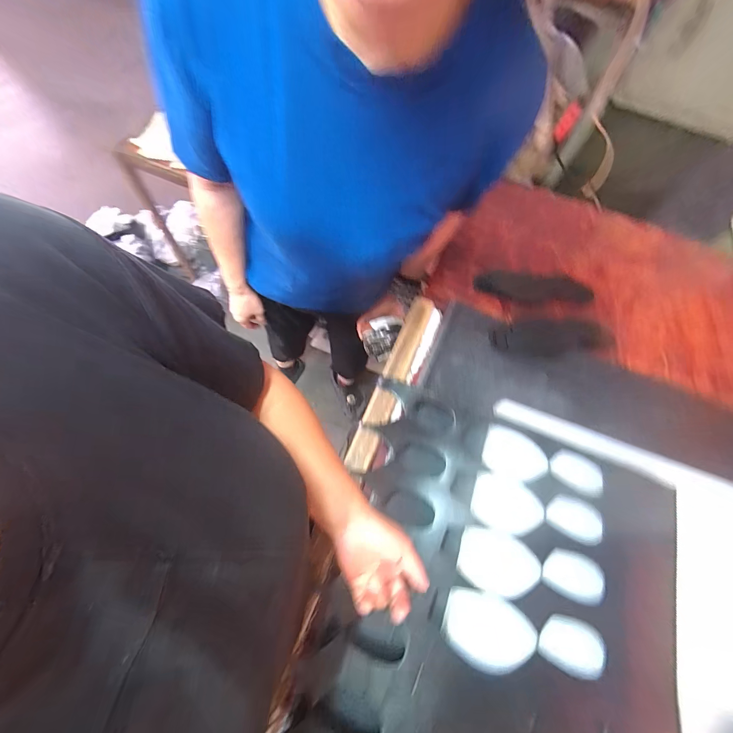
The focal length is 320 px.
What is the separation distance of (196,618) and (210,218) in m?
0.550

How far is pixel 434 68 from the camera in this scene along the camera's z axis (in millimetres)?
291

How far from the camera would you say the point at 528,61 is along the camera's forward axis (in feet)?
0.972

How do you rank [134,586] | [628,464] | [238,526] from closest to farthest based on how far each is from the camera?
[134,586] < [238,526] < [628,464]

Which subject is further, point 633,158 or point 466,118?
point 633,158

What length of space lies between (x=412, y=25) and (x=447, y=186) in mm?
191

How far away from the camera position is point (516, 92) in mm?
324

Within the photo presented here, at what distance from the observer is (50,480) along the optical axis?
0.135 meters

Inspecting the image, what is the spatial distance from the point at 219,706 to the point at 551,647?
34.8 centimetres

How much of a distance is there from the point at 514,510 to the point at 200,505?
0.373m

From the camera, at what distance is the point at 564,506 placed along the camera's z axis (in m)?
0.404

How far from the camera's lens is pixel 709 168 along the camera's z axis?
4.591 ft

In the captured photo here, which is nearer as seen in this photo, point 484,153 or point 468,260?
point 484,153

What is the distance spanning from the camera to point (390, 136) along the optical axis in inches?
13.90

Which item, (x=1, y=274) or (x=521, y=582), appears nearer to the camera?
(x=1, y=274)

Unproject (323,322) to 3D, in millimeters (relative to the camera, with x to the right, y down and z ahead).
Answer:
(-179, -185, 1332)

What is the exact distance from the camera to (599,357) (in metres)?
0.538

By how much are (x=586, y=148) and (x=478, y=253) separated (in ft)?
4.614

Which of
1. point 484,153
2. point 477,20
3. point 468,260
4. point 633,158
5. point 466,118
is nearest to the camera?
point 477,20

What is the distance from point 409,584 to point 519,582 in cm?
13.5

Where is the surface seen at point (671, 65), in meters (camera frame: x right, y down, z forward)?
(1.093, -1.077, 1.134)

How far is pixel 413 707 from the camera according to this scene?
1.056ft

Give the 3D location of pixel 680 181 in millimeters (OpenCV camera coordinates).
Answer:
(1453, -853, 1463)
